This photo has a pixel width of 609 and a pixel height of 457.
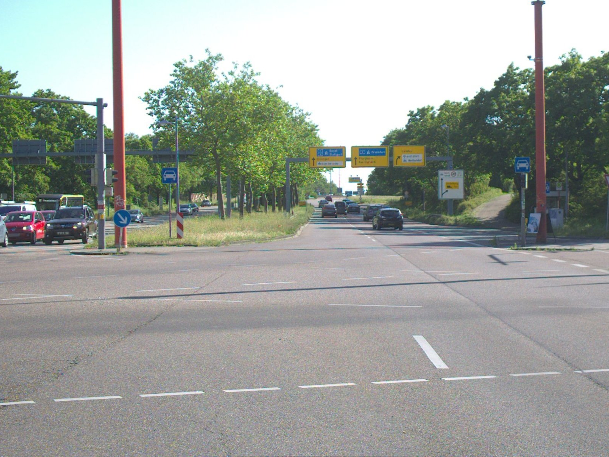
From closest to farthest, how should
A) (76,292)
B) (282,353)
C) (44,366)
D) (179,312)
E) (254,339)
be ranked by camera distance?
(44,366)
(282,353)
(254,339)
(179,312)
(76,292)

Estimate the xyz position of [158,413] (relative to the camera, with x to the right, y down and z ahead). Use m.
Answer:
(-1.13, 1.42, 10.12)

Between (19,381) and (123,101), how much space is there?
36.9 metres

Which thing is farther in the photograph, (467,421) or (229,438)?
(467,421)

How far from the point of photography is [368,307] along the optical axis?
1992 cm

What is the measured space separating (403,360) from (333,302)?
7.45 meters

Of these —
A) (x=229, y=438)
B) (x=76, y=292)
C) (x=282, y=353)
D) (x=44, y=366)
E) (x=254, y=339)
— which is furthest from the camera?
(x=76, y=292)

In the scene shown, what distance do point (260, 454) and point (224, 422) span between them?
1.17m

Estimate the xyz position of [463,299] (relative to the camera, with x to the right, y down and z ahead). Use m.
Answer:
(2.64, 1.17, 21.74)

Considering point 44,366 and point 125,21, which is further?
point 125,21

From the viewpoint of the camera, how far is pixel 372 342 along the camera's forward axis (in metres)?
15.0

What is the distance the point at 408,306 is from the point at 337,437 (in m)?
11.2

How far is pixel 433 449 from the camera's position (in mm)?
8571

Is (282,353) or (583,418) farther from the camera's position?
(282,353)

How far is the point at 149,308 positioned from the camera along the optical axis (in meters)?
19.6

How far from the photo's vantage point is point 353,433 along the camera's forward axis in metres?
9.09

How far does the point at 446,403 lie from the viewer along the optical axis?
10.5m

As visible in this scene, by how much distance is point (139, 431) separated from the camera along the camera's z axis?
9.22 metres

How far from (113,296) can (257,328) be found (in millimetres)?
6229

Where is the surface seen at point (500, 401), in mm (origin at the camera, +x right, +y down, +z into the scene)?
(1620, 1416, 10766)

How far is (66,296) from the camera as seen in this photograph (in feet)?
73.1

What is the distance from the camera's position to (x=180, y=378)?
11.9 metres

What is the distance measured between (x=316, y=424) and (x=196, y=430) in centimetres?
90
